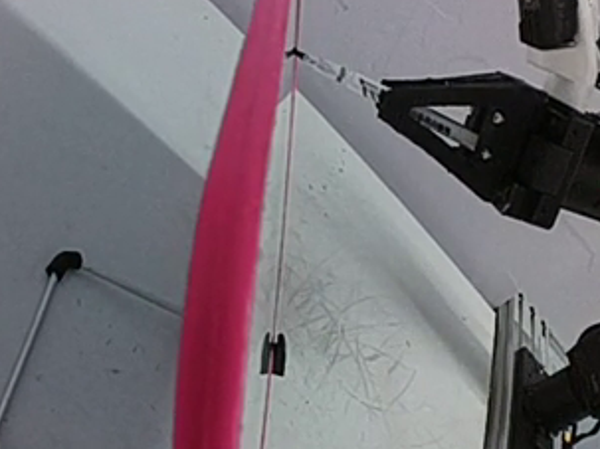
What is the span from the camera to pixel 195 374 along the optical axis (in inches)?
2.66

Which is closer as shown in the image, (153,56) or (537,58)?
(537,58)

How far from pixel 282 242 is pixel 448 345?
237mm

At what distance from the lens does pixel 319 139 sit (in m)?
0.767

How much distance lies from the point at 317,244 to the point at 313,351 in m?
0.129

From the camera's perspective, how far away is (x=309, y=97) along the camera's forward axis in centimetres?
82.4

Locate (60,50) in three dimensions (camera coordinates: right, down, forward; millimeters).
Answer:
(-194, -145, 517)

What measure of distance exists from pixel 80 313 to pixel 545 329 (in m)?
0.689

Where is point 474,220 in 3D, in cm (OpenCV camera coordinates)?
(22.4, -0.6, 84.8)

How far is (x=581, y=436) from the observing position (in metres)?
0.679

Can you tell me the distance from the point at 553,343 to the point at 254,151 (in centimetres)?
89.0

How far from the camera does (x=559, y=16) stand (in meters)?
0.336

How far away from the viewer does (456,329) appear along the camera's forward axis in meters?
0.736

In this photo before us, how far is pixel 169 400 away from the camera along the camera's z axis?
0.392 metres

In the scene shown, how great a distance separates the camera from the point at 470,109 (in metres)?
0.371

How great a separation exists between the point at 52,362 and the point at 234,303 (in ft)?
1.028

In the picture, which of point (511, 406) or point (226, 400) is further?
point (511, 406)

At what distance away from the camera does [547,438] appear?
69.2 centimetres

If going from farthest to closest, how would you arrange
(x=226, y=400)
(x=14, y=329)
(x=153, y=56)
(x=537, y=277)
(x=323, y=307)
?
(x=537, y=277)
(x=153, y=56)
(x=323, y=307)
(x=14, y=329)
(x=226, y=400)

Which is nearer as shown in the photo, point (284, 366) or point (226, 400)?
point (226, 400)

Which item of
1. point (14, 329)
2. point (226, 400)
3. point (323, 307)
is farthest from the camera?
point (323, 307)

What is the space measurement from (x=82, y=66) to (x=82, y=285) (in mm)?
219

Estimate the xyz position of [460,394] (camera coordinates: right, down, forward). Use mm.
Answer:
(165, 170, 658)
